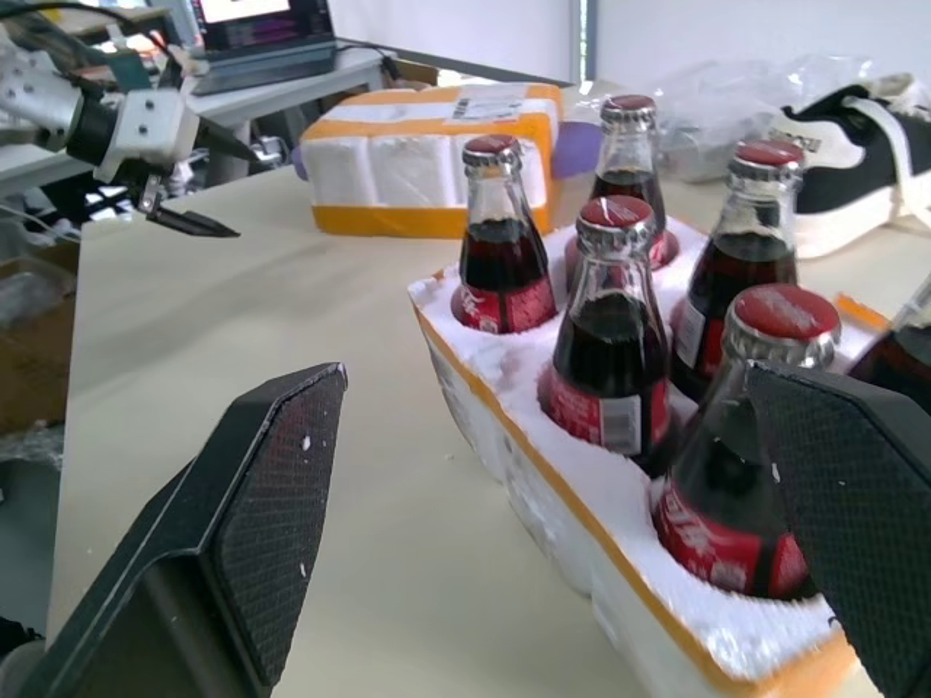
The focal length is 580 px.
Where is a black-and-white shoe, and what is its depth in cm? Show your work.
Position in the image: (864, 137)
Opposite edges: (842, 89), (876, 228)
Span in pixels = √((876 - 842)² + (228 - 89)²) = 143 px
True span ≈ 11.8 cm
Distance from the camera = focal length · true span / span in pixels = 580 · 11.8 / 143 = 47.9 cm
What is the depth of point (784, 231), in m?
0.243
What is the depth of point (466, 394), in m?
0.304
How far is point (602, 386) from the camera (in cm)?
22.9
